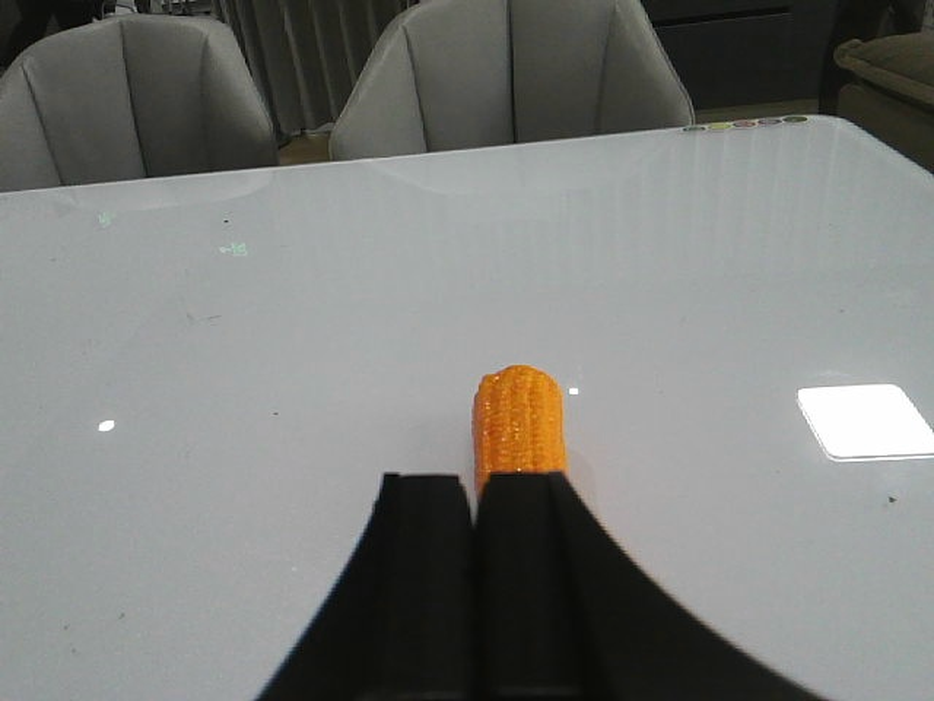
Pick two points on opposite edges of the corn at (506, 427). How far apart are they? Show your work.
Physical size ≈ 4.2 cm
Endpoints: (474, 430), (562, 424)
Size in the image = √((562 − 474)² + (430 − 424)²) = 88 px
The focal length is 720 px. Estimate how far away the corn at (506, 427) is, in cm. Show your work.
Depth = focal length × physical size / size in the image = 720 × 4.2 / 88 = 34.4 cm
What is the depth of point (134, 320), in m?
0.572
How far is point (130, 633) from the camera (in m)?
0.313
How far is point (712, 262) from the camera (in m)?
0.556
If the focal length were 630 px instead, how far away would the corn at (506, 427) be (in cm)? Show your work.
Depth = focal length × physical size / size in the image = 630 × 4.2 / 88 = 30.1 cm
